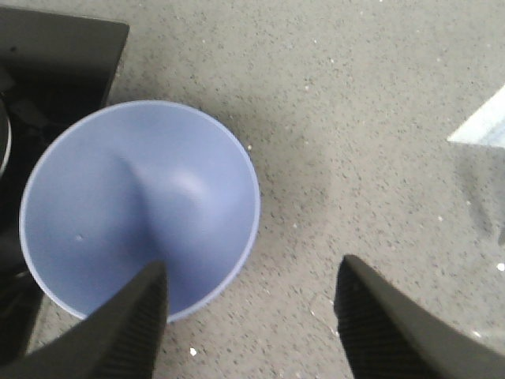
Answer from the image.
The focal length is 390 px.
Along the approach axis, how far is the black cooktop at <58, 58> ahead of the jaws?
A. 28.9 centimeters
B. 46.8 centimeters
A. 28.9 centimeters
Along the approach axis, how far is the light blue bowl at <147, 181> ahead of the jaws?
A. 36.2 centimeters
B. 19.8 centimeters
B. 19.8 centimeters
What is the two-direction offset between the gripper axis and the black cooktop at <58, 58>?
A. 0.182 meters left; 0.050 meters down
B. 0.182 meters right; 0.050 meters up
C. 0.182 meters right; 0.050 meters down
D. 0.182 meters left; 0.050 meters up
D. 0.182 meters left; 0.050 meters up
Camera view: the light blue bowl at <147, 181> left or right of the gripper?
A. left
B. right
A. left
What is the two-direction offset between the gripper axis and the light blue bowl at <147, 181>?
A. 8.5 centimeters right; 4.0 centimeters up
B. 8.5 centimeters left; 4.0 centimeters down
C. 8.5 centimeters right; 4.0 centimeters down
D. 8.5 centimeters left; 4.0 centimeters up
B. 8.5 centimeters left; 4.0 centimeters down
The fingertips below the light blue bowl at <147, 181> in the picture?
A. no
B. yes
B. yes
